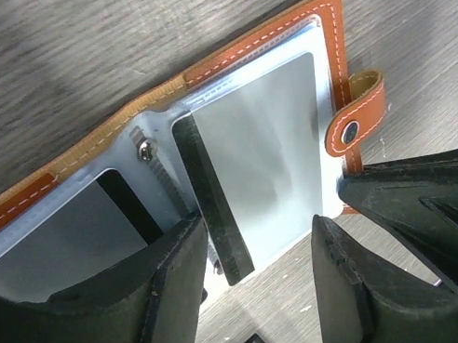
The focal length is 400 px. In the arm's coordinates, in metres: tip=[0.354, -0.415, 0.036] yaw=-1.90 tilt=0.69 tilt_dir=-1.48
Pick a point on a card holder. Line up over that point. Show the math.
Card holder: at (7, 219)
Where the gripper would land: (244, 209)
Offset right in the image ≈ -0.071 m
Offset up in the image ≈ 0.030 m (measured in the arm's xy plane; from this camera angle, the point appears below the landing spot)
Image right, in the arm's axes = (cos(yaw), sin(yaw)) = (cos(-1.90), sin(-1.90)) = (-0.323, -0.946)
Image up, in the arm's axes = (-sin(yaw), cos(yaw)) = (0.946, -0.323)
Move = offset right × image right + offset up × image up = -0.071 × (-0.323, -0.946) + 0.030 × (0.946, -0.323) = (0.051, 0.057) m
New position = tip + move = (0.354, -0.415) + (0.051, 0.057) = (0.405, -0.358) m
Length of the move = √(0.051² + 0.057²) = 0.076 m
Already lined up (within 0.02 m)? 0.076 ≥ 0.02, so no
